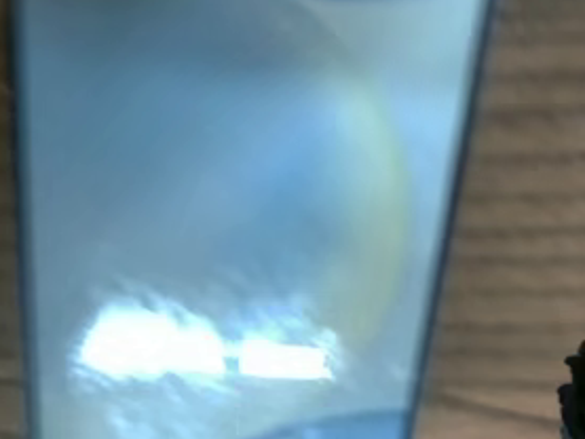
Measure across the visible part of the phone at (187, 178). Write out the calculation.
True size ~ 7.8 cm
Opposite edges: (20, 178), (457, 178)
Size in the image = 457 - 20 = 437 px
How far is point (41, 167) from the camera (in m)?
0.12
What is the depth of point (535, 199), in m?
0.13
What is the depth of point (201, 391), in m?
0.14
